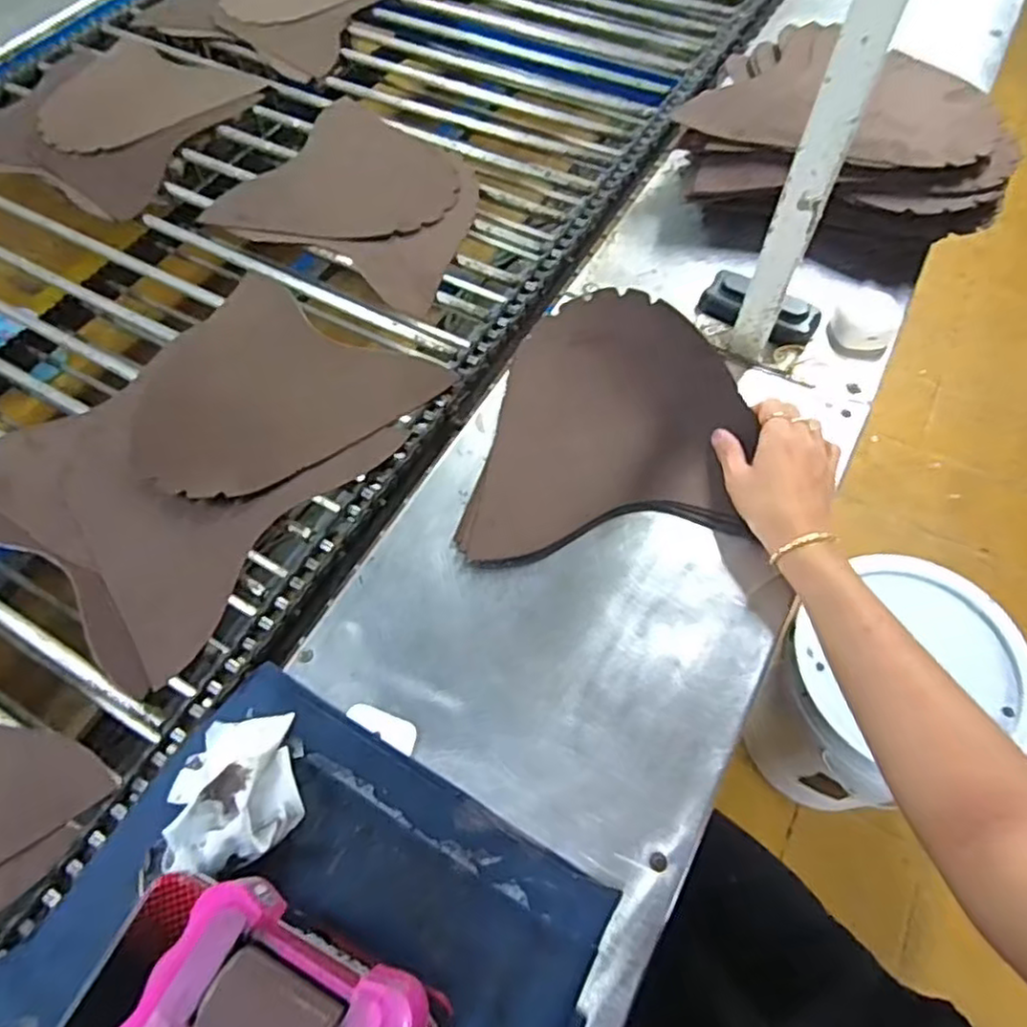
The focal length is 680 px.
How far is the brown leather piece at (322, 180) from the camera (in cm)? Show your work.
Edges: (204, 211), (455, 203)
Real span ≈ 29.0 cm
Span in the image = √((455 - 204)² + (211 - 203)²) = 251 px
Depth = focal length · real span / span in the image = 680 · 29.0 / 251 = 78.6 cm
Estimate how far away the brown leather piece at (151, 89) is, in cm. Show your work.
Edges: (45, 143), (230, 68)
Real span ≈ 26.1 cm
Span in the image = √((230 - 45)² + (143 - 68)²) = 200 px
Depth = focal length · real span / span in the image = 680 · 26.1 / 200 = 88.7 cm
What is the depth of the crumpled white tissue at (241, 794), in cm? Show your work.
Edges: (215, 721), (214, 876)
Real span ≈ 9.6 cm
Span in the image = √((215 - 214)² + (876 - 721)²) = 155 px
Depth = focal length · real span / span in the image = 680 · 9.6 / 155 = 42.1 cm
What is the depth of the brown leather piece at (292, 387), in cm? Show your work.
Edges: (137, 467), (454, 375)
Real span ≈ 30.5 cm
Span in the image = √((454 - 137)² + (467 - 375)²) = 330 px
Depth = focal length · real span / span in the image = 680 · 30.5 / 330 = 62.8 cm
